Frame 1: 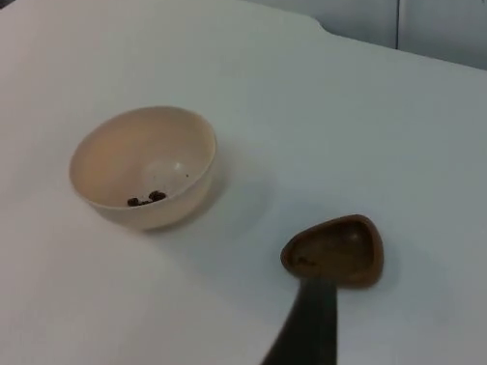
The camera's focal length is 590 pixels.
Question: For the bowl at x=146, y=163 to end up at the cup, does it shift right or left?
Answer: right

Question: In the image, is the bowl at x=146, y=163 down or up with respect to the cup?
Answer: up

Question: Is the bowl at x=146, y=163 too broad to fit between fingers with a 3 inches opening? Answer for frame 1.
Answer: Yes.

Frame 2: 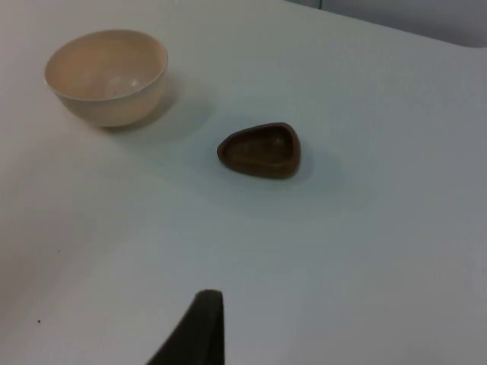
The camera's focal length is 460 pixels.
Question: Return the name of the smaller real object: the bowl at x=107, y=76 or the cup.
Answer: cup

